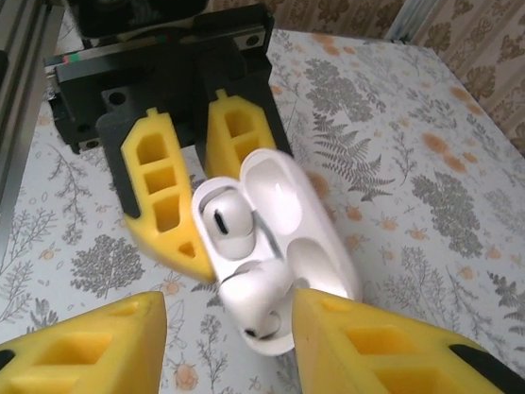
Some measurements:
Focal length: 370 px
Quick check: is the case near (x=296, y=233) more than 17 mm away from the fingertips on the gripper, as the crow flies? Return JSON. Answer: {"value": true}
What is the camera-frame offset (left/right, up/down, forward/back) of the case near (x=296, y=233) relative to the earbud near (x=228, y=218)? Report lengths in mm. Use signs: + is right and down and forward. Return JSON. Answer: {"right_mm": 21, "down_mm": 4, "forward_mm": -3}
